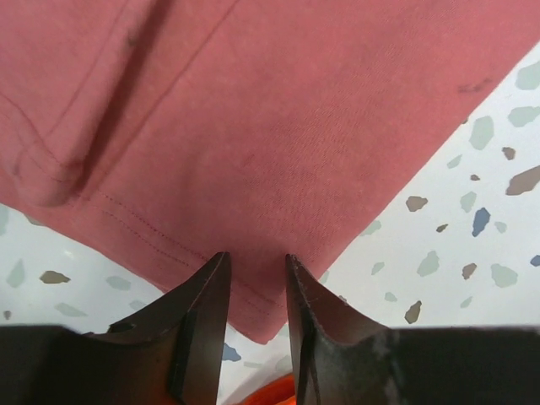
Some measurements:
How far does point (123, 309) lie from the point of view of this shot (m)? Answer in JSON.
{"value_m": 0.164}
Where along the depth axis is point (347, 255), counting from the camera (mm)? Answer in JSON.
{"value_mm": 169}
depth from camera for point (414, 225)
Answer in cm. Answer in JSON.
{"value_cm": 16.8}
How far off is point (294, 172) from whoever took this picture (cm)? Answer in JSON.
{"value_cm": 14.5}
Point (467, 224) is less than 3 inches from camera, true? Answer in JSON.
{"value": false}
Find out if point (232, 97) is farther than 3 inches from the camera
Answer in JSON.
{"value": true}
